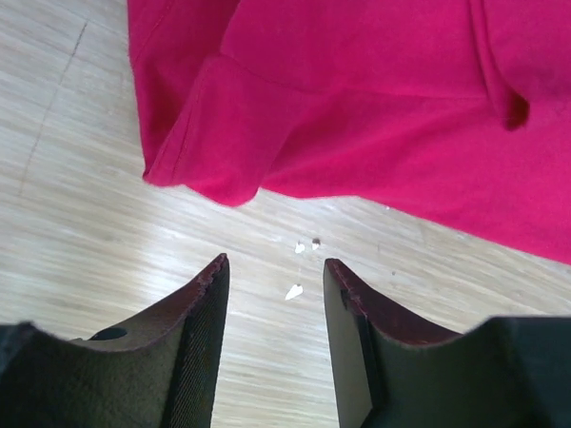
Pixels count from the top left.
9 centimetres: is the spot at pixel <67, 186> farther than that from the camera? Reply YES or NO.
YES
